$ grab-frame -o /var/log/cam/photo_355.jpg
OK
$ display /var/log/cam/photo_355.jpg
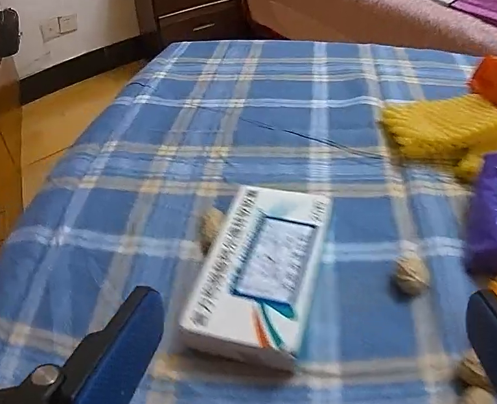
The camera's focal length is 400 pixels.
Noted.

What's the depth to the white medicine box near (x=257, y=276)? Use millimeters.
169

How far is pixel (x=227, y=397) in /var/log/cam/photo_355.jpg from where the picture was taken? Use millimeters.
150

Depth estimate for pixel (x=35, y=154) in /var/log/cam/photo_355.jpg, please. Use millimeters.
1365

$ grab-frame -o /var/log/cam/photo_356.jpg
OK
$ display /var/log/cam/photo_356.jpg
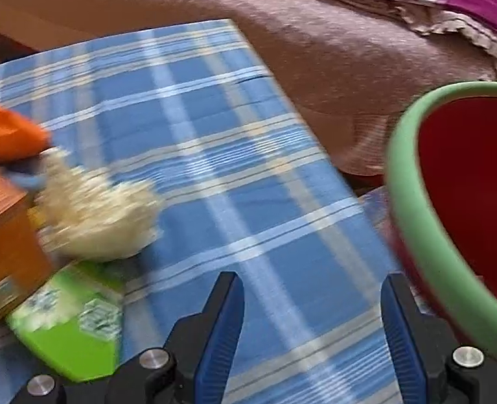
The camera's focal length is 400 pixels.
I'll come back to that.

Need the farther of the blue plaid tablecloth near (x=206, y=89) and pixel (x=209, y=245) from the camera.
blue plaid tablecloth near (x=206, y=89)

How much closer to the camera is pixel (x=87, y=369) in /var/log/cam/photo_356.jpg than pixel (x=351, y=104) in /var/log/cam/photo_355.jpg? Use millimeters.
154

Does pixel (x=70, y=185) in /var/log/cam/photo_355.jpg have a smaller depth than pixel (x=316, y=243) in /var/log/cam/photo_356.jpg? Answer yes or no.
no

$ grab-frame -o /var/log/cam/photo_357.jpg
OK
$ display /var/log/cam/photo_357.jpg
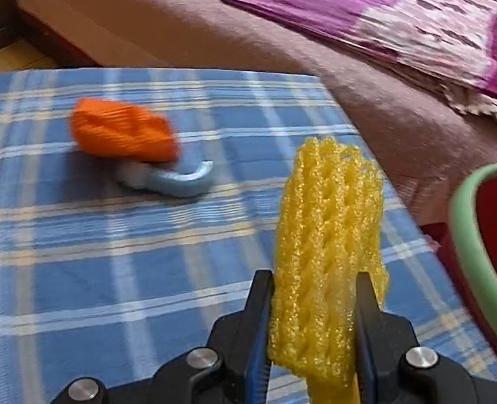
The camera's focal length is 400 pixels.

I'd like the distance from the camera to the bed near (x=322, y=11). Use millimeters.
776

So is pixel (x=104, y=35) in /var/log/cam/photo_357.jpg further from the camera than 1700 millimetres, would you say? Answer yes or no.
no

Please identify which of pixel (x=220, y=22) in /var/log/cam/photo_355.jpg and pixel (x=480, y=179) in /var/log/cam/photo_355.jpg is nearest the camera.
pixel (x=480, y=179) in /var/log/cam/photo_355.jpg

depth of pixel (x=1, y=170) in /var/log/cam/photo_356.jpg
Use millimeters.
218

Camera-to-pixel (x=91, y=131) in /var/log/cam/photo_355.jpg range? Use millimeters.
303

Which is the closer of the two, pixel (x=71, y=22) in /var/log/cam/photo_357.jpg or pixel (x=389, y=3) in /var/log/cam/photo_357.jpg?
pixel (x=389, y=3) in /var/log/cam/photo_357.jpg

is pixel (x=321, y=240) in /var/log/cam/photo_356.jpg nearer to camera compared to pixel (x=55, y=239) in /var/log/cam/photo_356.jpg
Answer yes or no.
no

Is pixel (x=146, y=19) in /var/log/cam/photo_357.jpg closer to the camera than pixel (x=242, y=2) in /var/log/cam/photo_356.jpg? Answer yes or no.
no

